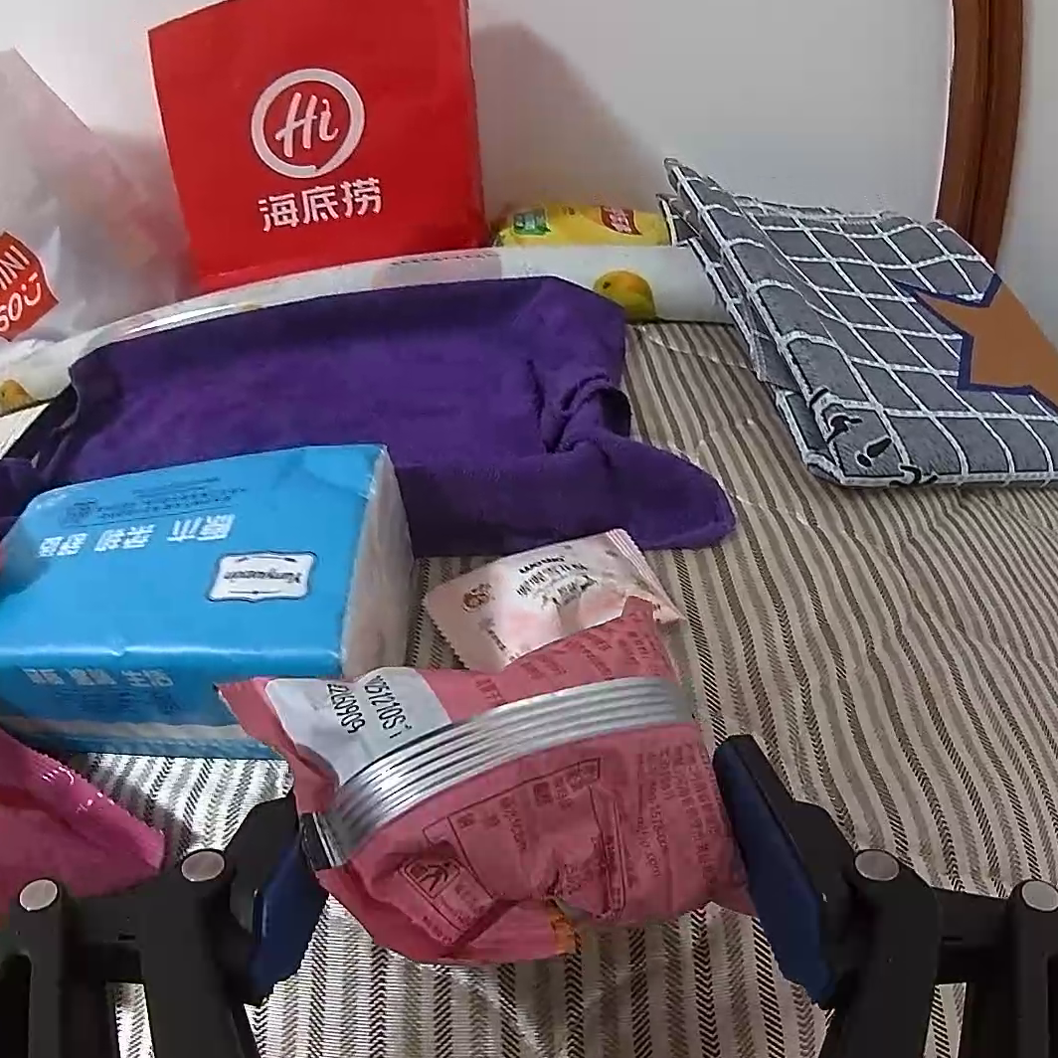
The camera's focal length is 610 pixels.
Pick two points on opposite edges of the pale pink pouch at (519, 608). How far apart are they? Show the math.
Actual size ≈ 7.6 cm
Edge pixels: (438, 631), (652, 573)
Apparent size = √((652 - 438)² + (631 - 573)²) = 222 px
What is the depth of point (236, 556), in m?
0.145
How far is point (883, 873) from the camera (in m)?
0.068
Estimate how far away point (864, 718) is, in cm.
17.4
